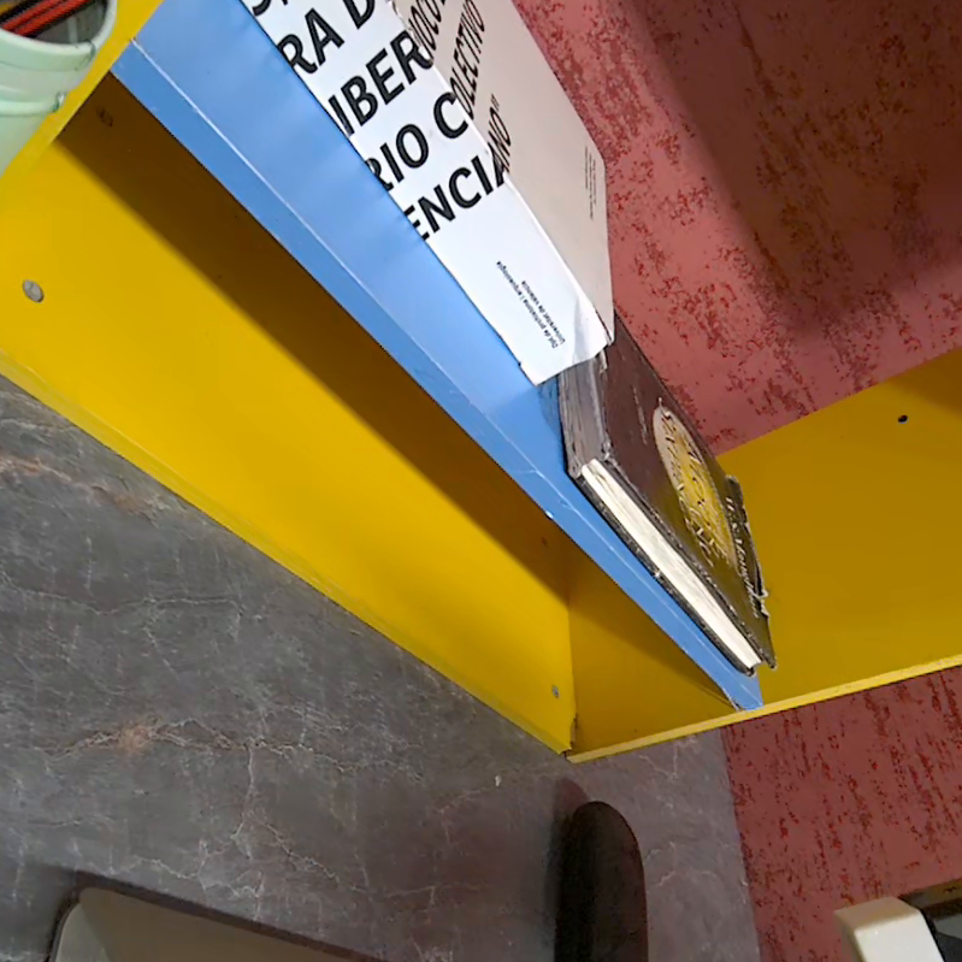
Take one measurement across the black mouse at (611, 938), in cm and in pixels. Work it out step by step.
Real span ≈ 6.1 cm
Endpoints: (556, 938), (647, 938)
Span in pixels = 647 − 556 = 91 px
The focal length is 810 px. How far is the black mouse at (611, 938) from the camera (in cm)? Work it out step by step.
Depth = focal length × real span ÷ span in pixels = 810 × 6.1 ÷ 91 = 54.3 cm
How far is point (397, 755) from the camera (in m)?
0.459
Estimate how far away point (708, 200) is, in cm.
54.3
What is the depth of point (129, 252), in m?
0.399
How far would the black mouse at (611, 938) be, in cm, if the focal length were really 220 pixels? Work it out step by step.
Depth = focal length × real span ÷ span in pixels = 220 × 6.1 ÷ 91 = 14.7 cm
